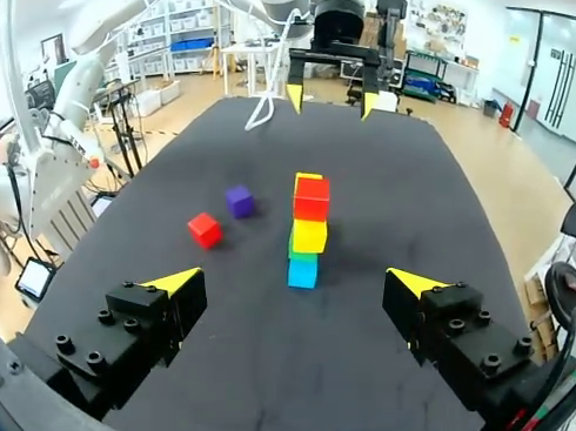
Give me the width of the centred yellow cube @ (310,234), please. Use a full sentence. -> Side to side, the width of the centred yellow cube @ (310,234) is about 1.2 in.
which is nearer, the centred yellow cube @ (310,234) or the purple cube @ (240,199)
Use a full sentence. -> Of the two, the centred yellow cube @ (310,234) and the purple cube @ (240,199), the one nearest the camera is the centred yellow cube.
